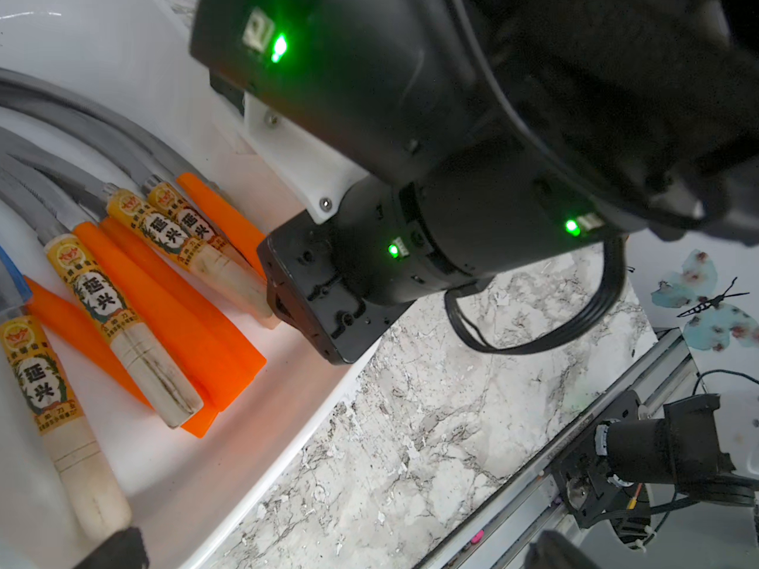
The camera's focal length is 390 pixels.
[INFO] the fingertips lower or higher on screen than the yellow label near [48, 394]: lower
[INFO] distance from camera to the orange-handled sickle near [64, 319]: 24.2 cm
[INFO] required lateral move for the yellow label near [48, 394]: left
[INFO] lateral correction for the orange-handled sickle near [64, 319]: left
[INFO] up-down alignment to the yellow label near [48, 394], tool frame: 4.3 cm down
